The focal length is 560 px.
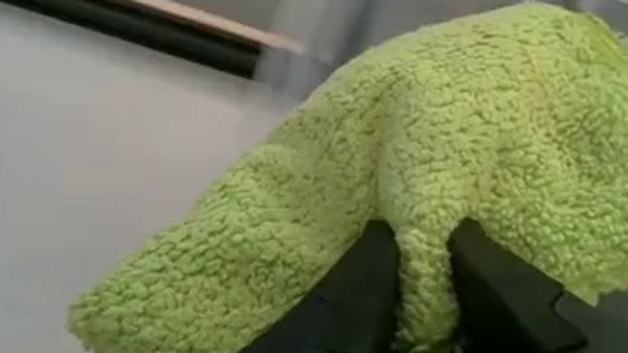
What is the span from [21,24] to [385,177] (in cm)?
33.8

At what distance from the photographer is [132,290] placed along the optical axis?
0.379 ft

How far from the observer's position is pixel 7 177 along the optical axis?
32.1cm

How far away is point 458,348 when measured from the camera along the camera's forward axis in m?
0.09

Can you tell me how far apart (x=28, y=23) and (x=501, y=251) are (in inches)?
14.38

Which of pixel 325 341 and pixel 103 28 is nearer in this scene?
pixel 325 341

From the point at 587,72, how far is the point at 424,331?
71 millimetres

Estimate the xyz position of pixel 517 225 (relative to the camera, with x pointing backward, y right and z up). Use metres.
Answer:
(-0.105, 0.039, -0.009)

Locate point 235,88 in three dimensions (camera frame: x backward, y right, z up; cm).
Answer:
(-37.1, -5.0, 5.8)

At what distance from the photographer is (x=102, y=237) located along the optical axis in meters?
0.32

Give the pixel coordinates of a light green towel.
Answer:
(500, 165)

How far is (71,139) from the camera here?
337 millimetres

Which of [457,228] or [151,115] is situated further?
[151,115]

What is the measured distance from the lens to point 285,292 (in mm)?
112

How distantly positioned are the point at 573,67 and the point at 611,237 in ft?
0.12

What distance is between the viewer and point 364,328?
6.5 centimetres

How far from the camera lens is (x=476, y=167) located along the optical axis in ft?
0.34

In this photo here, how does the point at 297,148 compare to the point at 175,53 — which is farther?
the point at 175,53
